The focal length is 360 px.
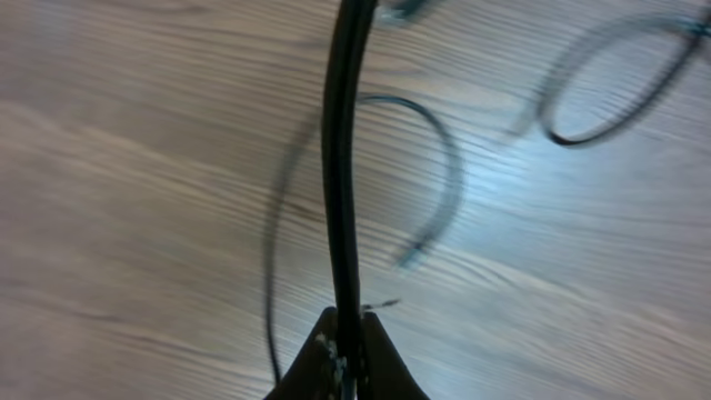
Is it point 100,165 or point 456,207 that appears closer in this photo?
point 456,207

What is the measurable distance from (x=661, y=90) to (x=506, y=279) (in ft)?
0.569

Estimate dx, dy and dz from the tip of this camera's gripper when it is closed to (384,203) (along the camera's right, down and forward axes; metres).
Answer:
(0.023, -0.031, 0.193)

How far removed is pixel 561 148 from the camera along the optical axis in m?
0.265

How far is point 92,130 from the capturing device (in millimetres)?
310

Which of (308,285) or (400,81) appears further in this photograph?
(308,285)

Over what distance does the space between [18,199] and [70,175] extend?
0.201ft

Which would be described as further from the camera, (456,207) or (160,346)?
(160,346)

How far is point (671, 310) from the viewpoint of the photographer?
273mm

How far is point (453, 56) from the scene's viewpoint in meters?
0.266

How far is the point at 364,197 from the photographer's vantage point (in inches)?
11.38

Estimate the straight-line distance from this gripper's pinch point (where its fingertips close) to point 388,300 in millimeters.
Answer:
212

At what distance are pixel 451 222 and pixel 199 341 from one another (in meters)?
0.249

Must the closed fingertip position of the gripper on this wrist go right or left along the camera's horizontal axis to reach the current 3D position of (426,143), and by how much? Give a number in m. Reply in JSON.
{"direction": "right", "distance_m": 0.054}

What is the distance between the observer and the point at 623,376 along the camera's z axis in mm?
285

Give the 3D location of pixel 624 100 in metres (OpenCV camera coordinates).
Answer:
(0.192, -0.072, 0.256)

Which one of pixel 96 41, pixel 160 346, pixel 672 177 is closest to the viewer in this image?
pixel 672 177

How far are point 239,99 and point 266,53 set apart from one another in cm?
4.2

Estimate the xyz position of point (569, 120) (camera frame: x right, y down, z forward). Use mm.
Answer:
(156, -59, 262)

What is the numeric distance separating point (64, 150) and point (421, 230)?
0.319m

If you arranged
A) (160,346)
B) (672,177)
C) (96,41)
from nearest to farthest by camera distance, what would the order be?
1. (672,177)
2. (96,41)
3. (160,346)

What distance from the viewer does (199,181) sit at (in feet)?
1.000

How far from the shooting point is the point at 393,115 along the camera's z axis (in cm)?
27.7

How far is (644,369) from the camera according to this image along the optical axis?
0.924 feet

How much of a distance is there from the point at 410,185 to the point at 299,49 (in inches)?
5.35

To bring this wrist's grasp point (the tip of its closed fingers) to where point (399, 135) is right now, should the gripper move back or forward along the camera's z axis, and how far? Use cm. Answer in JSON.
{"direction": "forward", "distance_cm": 18.3}

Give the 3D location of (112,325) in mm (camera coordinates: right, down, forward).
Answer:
(-230, 117, 337)
